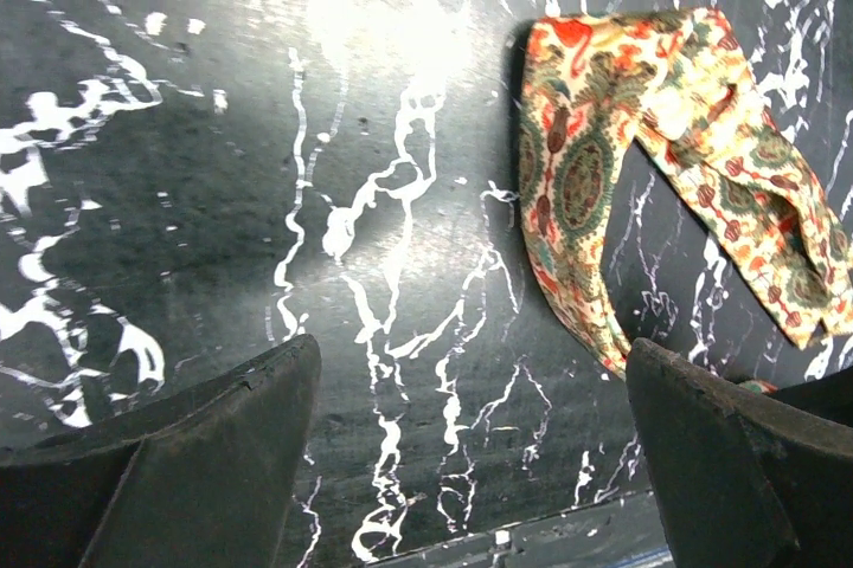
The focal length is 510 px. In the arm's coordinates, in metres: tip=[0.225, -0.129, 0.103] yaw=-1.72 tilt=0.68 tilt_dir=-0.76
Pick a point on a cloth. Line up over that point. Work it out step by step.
Cloth: pixel (641, 77)
Where the gripper would land: (389, 267)
Error right in the image ≈ 0.090 m
Error up in the image ≈ 0.078 m
Image right, in the arm's axes = (cos(yaw), sin(yaw)) = (cos(-1.72), sin(-1.72)) = (-0.149, -0.989)
Image up, in the arm's axes = (-sin(yaw), cos(yaw)) = (0.989, -0.149)
Move = error right × image right + error up × image up = 0.090 × (-0.149, -0.989) + 0.078 × (0.989, -0.149) = (0.064, -0.101) m
New position = tip + move = (0.225, -0.129) + (0.064, -0.101) = (0.289, -0.230) m
Length of the move = √(0.064² + (-0.101)²) = 0.120 m
Lined up before the move (within 0.02 m)? 0.120 ≥ 0.02, so no
